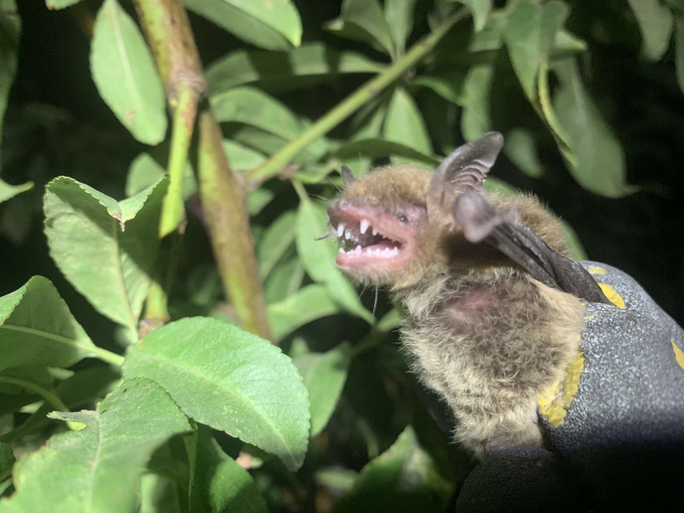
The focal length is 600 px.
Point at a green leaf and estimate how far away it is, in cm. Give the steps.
Pixel: (228, 383)
Opposite edges: (148, 335), (308, 430)
Size in pixels = √((308 - 148)² + (430 - 335)²) = 186 px
True size ≈ 2.7 cm
Depth = focal length · true size / size in pixels = 600 · 2.7 / 186 = 8.7 cm
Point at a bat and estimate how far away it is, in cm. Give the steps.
Pixel: (470, 285)
Opposite edges: (399, 165), (541, 441)
Size in pixels = √((541 - 399)² + (441 - 165)²) = 310 px
True size ≈ 5.0 cm
Depth = focal length · true size / size in pixels = 600 · 5.0 / 310 = 9.7 cm
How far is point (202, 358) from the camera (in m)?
0.089
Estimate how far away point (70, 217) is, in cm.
9.3
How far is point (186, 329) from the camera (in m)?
0.092
